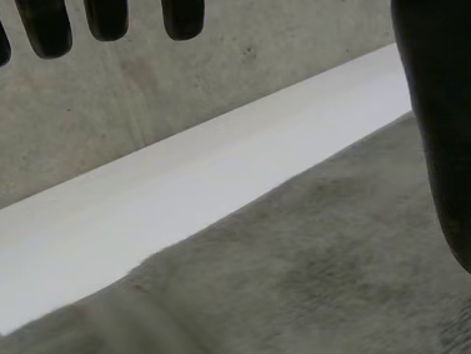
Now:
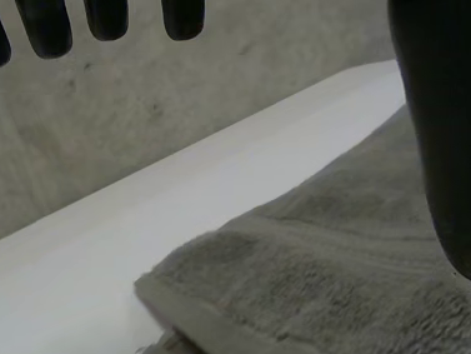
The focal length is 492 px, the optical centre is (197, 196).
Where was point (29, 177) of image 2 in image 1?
[127, 110]
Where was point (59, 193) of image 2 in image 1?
[153, 128]
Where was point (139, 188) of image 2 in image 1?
[233, 126]
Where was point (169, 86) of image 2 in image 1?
[264, 29]
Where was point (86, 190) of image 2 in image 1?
[179, 127]
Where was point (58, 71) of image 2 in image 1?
[160, 8]
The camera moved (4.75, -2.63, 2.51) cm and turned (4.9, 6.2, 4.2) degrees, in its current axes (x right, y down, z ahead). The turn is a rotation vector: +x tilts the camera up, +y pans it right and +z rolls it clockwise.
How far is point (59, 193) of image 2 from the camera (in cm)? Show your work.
Same point in image 1: (153, 128)
Lens distortion: small
Corrected for the turn = (153, 128) rotated by (-4.9, -6.2, -4.2) degrees = (96, 175)
Parallax in x = 96 − 59 = 37 px
Pixels from centre = 96 − 197 = -101 px
Depth = (focal length × move right − pixels from centre × move ahead) ÷ parallax = (492 × 4.75 − (-101) × 2.51) ÷ 37 = (2337 − (-253.51)) ÷ 37 = 2590.51 ÷ 37 = 70.0 cm
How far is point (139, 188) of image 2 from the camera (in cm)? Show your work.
Same point in image 1: (233, 126)
Lens distortion: small
Corrected for the turn = (233, 126) rotated by (-4.9, -6.2, -4.2) degrees = (176, 168)
Parallax in x = 176 − 139 = 37 px
Pixels from centre = 176 − 197 = -21 px
Depth = (focal length × move right − pixels from centre × move ahead) ÷ parallax = (492 × 4.75 − (-21) × 2.51) ÷ 37 = (2337 − (-52.71)) ÷ 37 = 2389.71 ÷ 37 = 64.6 cm
